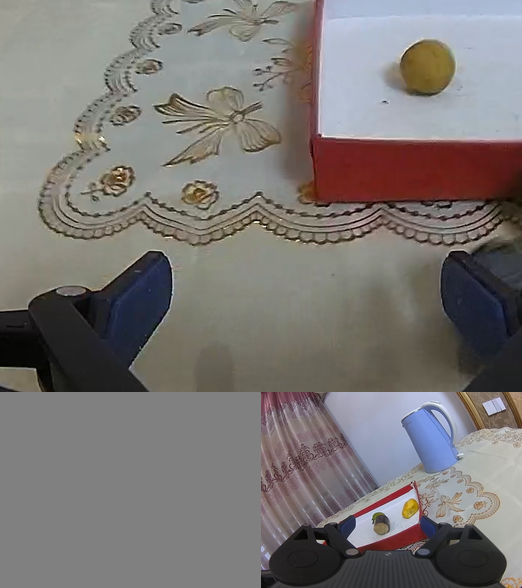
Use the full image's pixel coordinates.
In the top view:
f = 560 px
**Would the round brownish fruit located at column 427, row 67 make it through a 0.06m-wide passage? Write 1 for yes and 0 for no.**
1

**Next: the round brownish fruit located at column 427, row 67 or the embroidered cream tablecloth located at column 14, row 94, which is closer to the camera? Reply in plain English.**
The round brownish fruit located at column 427, row 67 and the embroidered cream tablecloth located at column 14, row 94 differ in depth, and the closer of them is the round brownish fruit.

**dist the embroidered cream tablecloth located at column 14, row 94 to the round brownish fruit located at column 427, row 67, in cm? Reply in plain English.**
Measured point to point, the embroidered cream tablecloth located at column 14, row 94 and the round brownish fruit located at column 427, row 67 are 25.4cm apart.

